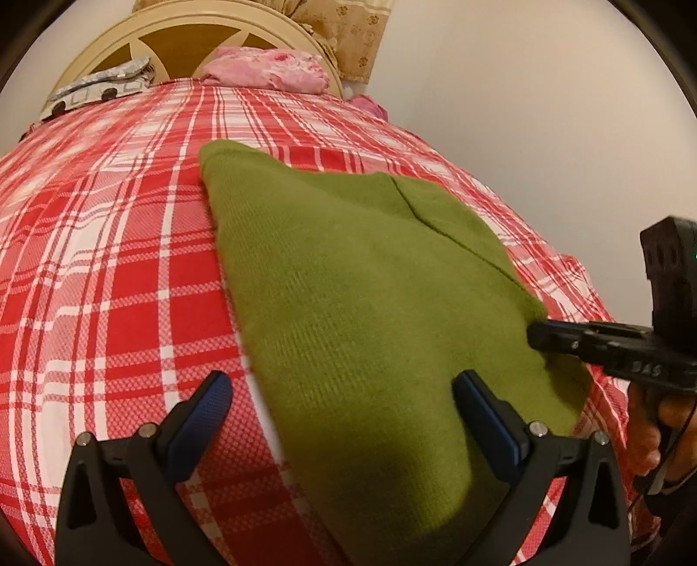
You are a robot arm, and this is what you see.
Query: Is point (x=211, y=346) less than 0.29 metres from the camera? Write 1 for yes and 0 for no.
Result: 1
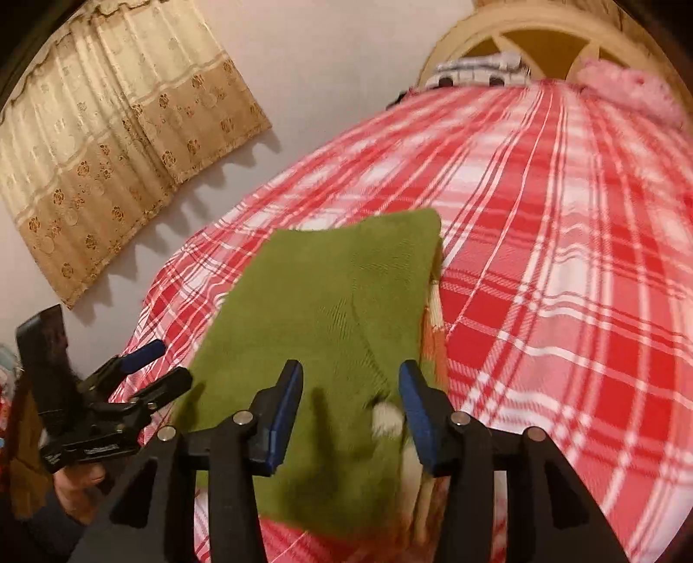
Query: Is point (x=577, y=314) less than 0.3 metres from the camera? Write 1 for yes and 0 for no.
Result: 1
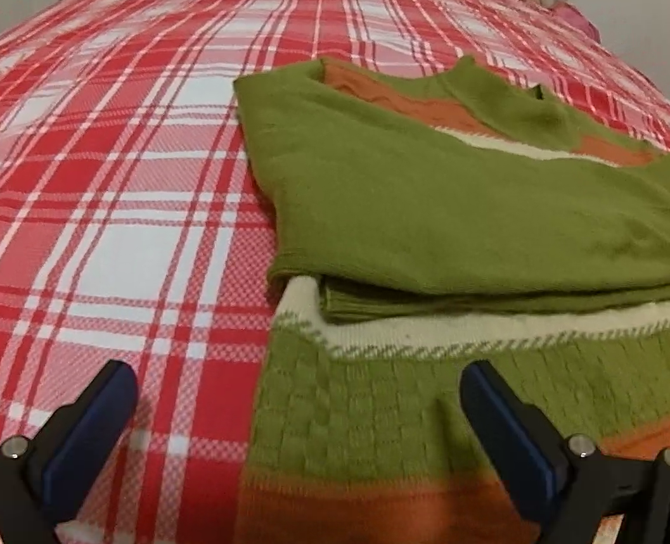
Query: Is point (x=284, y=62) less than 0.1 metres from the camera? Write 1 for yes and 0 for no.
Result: 0
